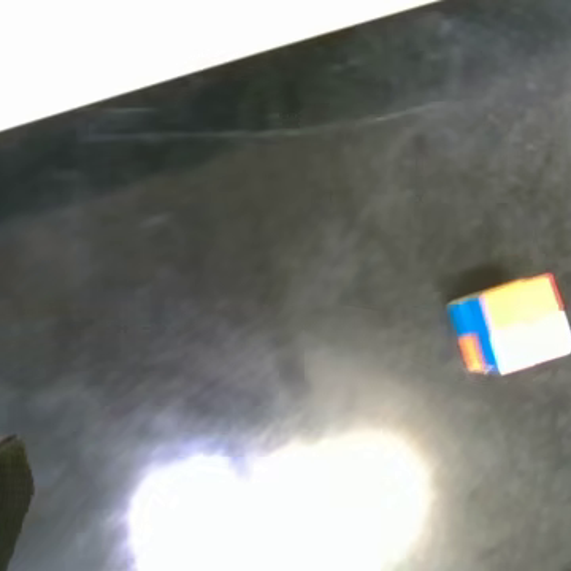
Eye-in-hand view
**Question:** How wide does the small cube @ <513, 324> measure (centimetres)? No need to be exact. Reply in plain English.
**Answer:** 7 cm wide.

